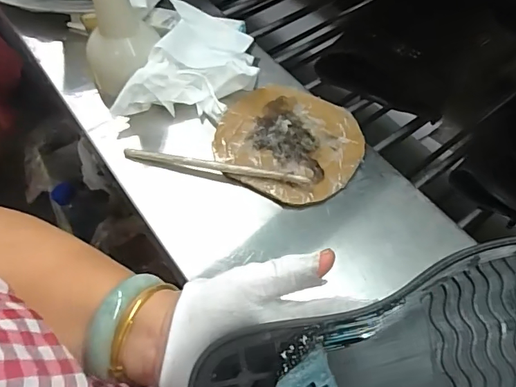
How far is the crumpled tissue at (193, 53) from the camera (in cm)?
53.1
